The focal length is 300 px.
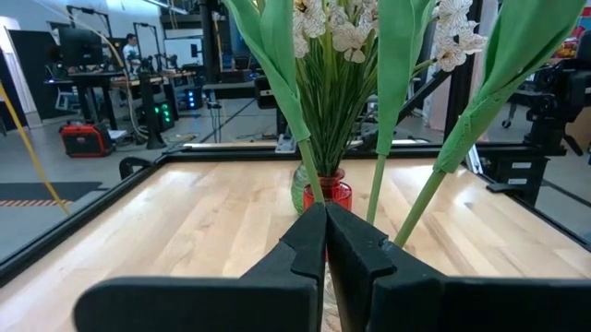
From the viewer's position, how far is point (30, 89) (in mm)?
4668

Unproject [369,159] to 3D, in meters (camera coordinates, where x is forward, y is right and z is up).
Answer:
(0.768, 0.184, 0.026)

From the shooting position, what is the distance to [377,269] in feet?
0.201

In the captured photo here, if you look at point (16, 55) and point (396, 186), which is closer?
point (396, 186)

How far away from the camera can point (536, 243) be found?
1.301ft

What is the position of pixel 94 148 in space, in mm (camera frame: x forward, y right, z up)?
(4083, -2800, 279)

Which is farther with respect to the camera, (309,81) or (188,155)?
(188,155)

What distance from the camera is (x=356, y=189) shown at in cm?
58.6

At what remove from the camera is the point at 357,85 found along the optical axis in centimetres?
25.5

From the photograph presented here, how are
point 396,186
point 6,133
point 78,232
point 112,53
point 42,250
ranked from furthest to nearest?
point 6,133 > point 112,53 > point 396,186 > point 78,232 > point 42,250

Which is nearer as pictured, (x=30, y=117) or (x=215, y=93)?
(x=215, y=93)

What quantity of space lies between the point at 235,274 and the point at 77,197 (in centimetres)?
325.6

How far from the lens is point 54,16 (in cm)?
440.8

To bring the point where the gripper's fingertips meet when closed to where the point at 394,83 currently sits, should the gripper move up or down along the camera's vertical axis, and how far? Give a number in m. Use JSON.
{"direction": "up", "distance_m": 0.064}

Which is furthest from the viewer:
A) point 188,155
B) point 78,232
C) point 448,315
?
point 188,155

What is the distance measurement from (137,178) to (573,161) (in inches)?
145.18

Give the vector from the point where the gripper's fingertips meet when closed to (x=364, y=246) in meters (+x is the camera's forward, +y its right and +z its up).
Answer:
(-0.038, 0.006, 0.000)

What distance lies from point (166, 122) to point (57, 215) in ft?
8.112

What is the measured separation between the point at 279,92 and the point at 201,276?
29.8 cm

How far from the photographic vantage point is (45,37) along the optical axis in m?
4.483

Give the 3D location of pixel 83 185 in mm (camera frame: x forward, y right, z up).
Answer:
(3160, -2287, -178)

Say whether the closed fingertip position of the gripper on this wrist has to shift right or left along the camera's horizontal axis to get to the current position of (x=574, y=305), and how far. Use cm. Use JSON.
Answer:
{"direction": "right", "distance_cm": 2.2}

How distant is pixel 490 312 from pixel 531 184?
94.9 cm

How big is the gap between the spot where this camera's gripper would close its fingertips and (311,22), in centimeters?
15.4

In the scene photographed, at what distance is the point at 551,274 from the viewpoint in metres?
0.341

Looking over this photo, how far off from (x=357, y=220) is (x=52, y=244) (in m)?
0.520

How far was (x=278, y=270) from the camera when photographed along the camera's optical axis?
0.201ft
